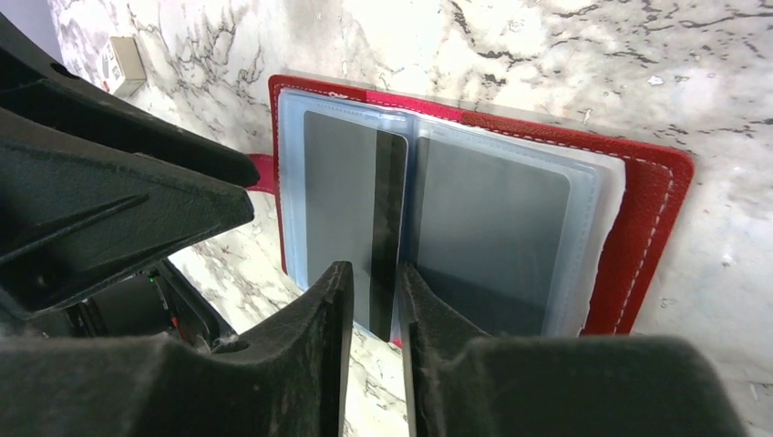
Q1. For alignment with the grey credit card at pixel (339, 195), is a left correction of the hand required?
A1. Yes

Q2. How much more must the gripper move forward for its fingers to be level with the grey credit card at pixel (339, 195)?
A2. Approx. 2.8 cm.

